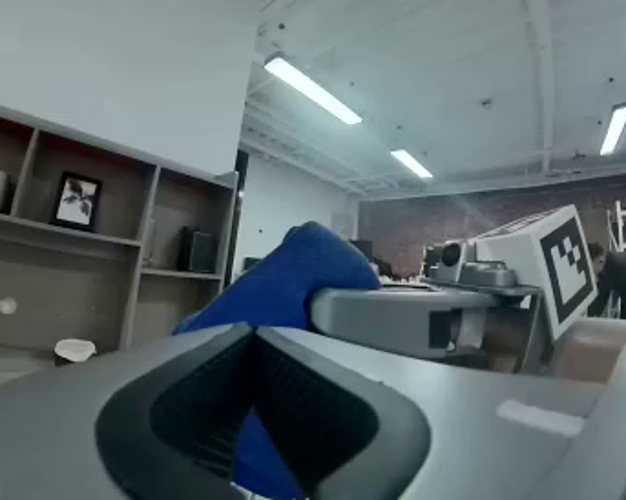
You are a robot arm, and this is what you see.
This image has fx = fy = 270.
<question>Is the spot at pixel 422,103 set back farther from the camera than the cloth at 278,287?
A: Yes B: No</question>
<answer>A</answer>
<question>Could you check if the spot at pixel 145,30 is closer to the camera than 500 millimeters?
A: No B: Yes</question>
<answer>A</answer>
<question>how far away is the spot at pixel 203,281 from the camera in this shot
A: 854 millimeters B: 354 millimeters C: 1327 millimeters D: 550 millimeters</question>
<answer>A</answer>
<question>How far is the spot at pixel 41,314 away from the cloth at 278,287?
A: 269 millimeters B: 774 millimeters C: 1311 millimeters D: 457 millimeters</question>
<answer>B</answer>
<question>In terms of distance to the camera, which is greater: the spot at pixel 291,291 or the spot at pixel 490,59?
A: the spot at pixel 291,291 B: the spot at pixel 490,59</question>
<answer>B</answer>
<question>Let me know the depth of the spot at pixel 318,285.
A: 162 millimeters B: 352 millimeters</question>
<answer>A</answer>
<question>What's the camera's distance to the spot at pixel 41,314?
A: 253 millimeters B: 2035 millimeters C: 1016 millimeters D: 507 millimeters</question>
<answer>D</answer>
